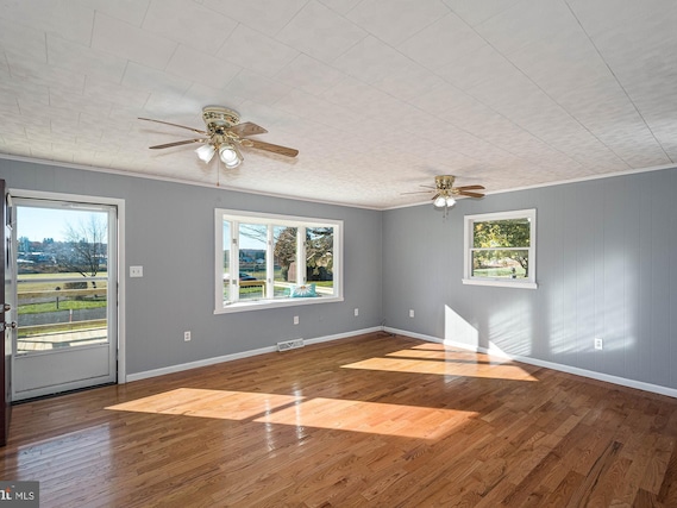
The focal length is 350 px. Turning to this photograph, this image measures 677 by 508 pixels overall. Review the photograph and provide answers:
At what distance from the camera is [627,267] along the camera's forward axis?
13.0 ft

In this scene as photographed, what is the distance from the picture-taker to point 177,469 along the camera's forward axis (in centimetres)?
240

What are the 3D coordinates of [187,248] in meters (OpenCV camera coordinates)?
(-1.95, -0.08, 4.50)

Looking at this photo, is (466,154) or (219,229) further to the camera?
(219,229)

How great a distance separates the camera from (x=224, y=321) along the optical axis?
4817 mm

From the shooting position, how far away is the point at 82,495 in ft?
7.00

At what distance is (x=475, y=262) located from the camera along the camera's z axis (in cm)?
550

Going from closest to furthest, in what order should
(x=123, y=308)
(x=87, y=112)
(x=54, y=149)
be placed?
1. (x=87, y=112)
2. (x=54, y=149)
3. (x=123, y=308)

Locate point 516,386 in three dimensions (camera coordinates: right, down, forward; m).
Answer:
(2.01, 1.49, 3.94)

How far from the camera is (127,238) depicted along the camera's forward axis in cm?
405

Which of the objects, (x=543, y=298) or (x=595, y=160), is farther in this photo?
(x=543, y=298)

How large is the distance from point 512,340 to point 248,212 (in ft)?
13.8

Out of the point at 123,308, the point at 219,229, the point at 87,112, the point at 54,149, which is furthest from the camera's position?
the point at 219,229

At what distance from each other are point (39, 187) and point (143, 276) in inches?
52.4

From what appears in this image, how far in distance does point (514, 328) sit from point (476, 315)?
0.58 metres

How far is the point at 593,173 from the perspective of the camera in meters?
4.06

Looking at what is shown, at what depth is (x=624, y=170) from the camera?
3.93 meters

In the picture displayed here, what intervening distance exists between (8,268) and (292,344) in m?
3.48

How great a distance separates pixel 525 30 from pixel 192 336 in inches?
178

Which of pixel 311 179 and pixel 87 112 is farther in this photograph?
pixel 311 179

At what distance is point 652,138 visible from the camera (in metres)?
2.87

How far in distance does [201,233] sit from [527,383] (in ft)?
14.4

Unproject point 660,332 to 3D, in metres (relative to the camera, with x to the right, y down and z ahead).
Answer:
(3.46, 0.84, 3.75)
